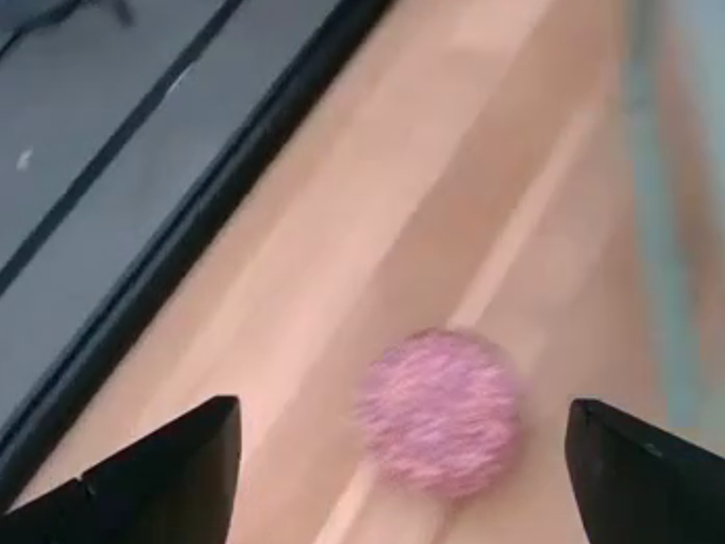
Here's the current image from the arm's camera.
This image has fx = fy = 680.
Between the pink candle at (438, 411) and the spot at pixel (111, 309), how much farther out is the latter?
0.098 meters

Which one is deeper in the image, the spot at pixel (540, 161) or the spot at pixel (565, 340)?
the spot at pixel (540, 161)

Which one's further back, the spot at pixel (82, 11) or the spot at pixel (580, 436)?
the spot at pixel (82, 11)

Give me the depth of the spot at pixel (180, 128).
1.781 meters

